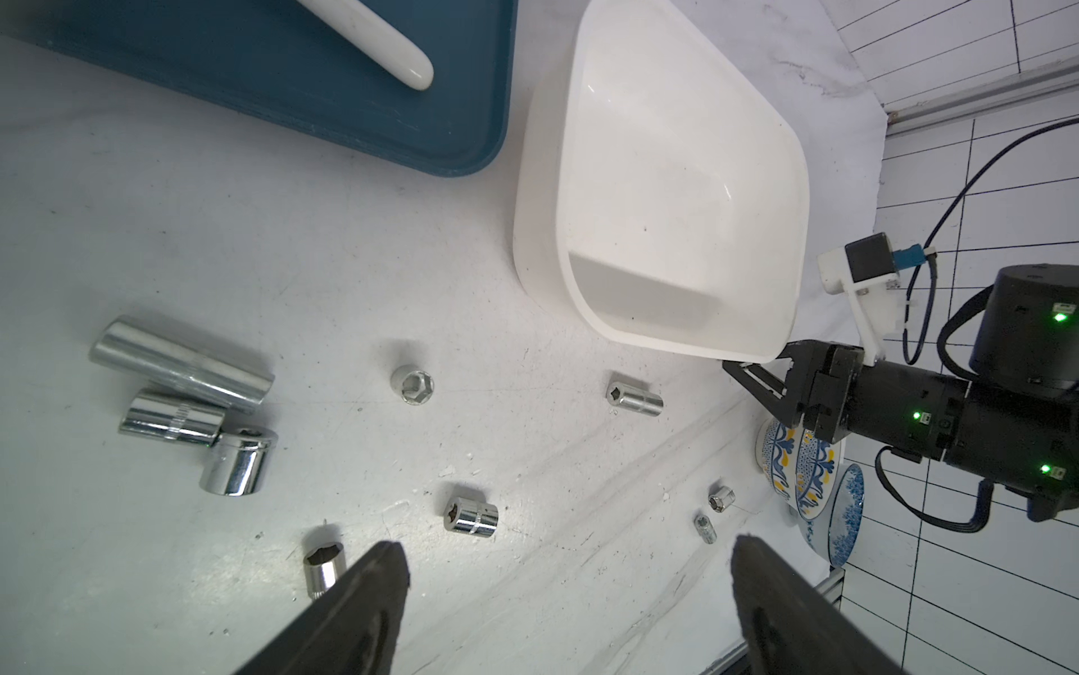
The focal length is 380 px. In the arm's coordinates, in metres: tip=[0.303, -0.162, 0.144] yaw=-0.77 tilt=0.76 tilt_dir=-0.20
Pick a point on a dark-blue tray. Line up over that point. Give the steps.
Dark-blue tray: pixel (253, 54)
Spot straight below the gripper: (399, 425)
Error right in the image ≈ -0.050 m
Error up in the image ≈ 0.148 m
Image right, in the arm's axes = (cos(yaw), sin(yaw)) = (cos(-0.77), sin(-0.77)) = (0.718, -0.696)
Image up, in the arm's axes = (-sin(yaw), cos(yaw)) = (0.696, 0.718)
Move = error right × image right + error up × image up = -0.050 × (0.718, -0.696) + 0.148 × (0.696, 0.718) = (0.067, 0.141) m
New position = tip + move = (0.303, -0.162) + (0.067, 0.141) = (0.370, -0.021) m
Distance to move = √(0.067² + 0.141²) = 0.156 m
Lined up already (within 0.02 m)? 0.156 ≥ 0.02, so no
